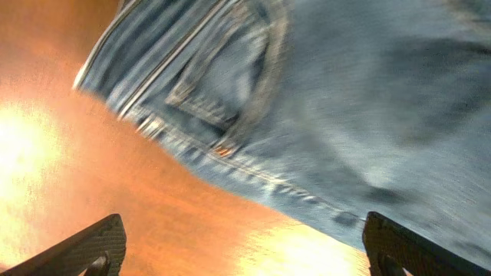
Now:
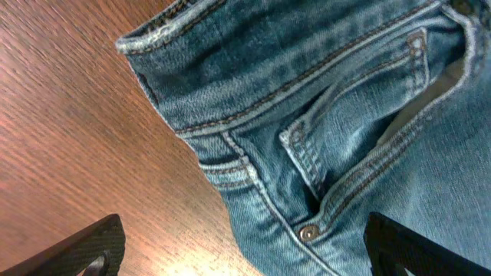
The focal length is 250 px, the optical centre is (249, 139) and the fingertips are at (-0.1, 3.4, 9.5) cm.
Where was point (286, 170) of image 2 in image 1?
[189, 118]
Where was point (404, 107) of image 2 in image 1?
[265, 51]
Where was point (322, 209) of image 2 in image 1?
[228, 134]
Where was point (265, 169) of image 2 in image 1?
[168, 118]
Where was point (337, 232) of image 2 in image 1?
[244, 147]
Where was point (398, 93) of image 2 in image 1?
[243, 47]
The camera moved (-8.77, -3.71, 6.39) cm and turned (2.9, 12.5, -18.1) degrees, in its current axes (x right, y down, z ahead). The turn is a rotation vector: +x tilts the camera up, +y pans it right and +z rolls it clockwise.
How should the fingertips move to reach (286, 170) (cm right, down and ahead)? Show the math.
In image 1: (189, 118)
Lens distortion: small
Corrected for the turn = (189, 118) rotated by (-2.9, -12.5, 18.1) degrees = (137, 102)
Parallax in x = 137 - 286 = -149 px
Pixels from centre = 137 - 249 = -112 px
Depth = (focal length × move right - pixels from centre × move ahead) / parallax = (250 × (-8.77) - (-112) × 6.39) / (-149) = (-2192.5 - (-715.68)) / (-149) = -1476.82 / (-149) = 9.9 cm
Right of the camera = (x - centre x) × depth / focal length = (286 - 249) × 9.9 / 250 = 1.5 cm
Down from the camera = (y - centre y) × depth / focal length = (170 - 139) × 9.9 / 250 = 1.2 cm
From the fingertips = (right, down, depth) - fingertips = (1.5, 1.2, 9.9) - (-0.1, 3.4, 9.5) = (1.6, -2.2, 0.4) cm
Between the fingers? maybe
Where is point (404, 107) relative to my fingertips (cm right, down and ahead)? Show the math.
In image 1: (265, 51)
Lens distortion: small
Corrected for the turn = (265, 51) rotated by (-2.9, -12.5, 18.1) degrees = (236, 66)
Parallax in x = 236 - 404 = -168 px
Pixels from centre = 236 - 249 = -13 px
Depth = (focal length × move right - pixels from centre × move ahead) / parallax = (250 × (-8.77) - (-13) × 6.39) / (-168) = (-2192.5 - (-83.07)) / (-168) = -2109.43 / (-168) = 12.6 cm
Right of the camera = (x - centre x) × depth / focal length = (404 - 249) × 12.6 / 250 = 7.8 cm
Down from the camera = (y - centre y) × depth / focal length = (107 - 139) × 12.6 / 250 = -1.6 cm
From the fingertips = (right, down, depth) - fingertips = (7.8, -1.6, 12.6) - (-0.1, 3.4, 9.5) = (7.9, -5.0, 3.1) cm
Between the fingers? no
